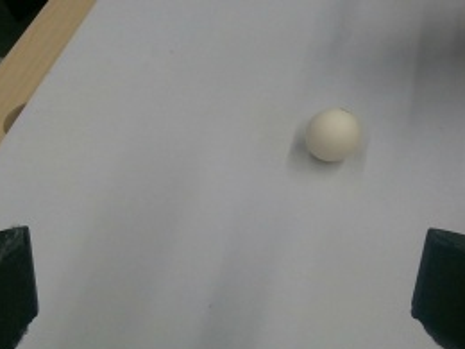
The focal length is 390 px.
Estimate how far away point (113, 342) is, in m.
0.267
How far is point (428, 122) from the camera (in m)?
0.311
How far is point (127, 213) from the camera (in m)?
0.317
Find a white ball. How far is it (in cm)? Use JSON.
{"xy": [333, 133], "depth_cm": 27.8}
